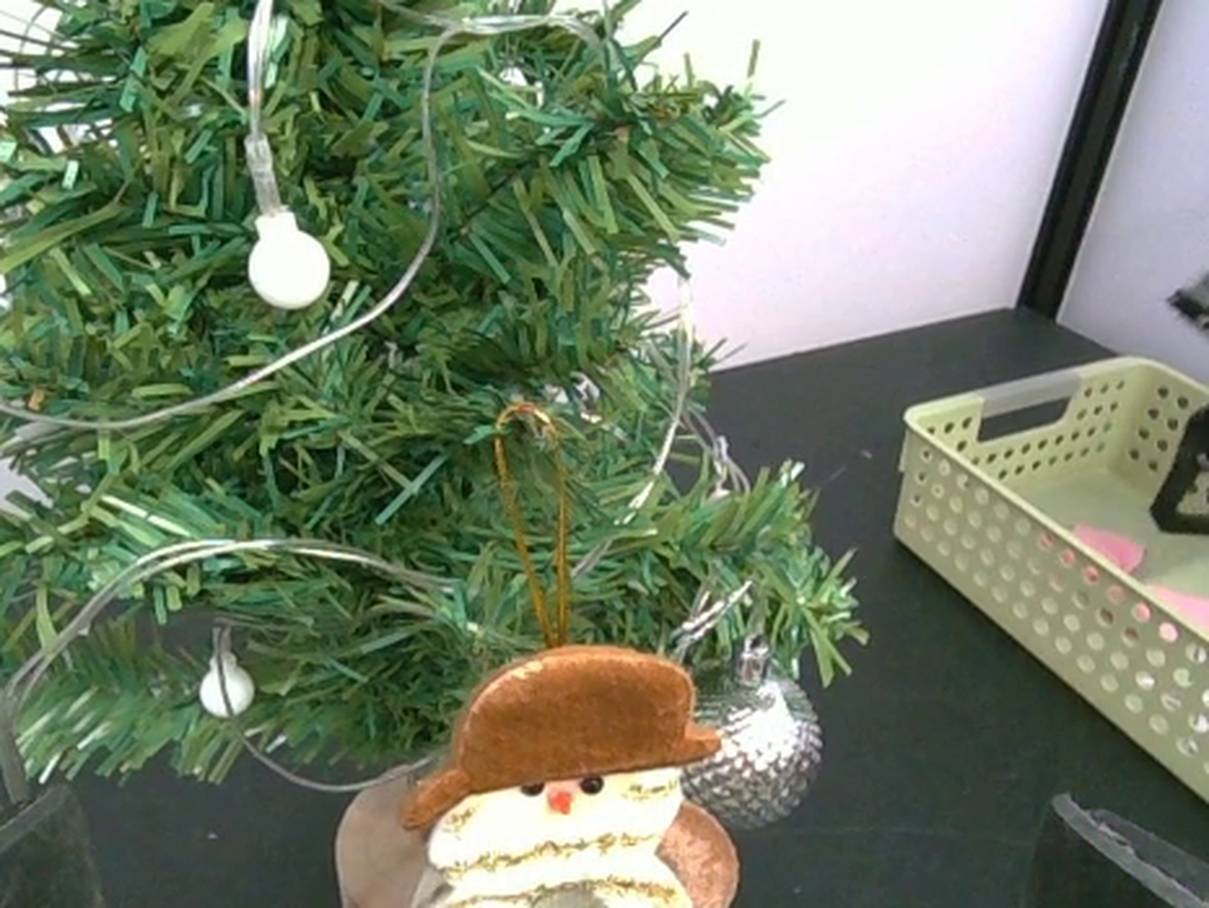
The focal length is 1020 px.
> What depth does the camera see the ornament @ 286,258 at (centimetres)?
19.2
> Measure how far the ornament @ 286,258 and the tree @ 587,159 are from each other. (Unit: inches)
2.3
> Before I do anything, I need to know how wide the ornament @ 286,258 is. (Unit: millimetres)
14
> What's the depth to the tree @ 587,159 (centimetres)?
18.7
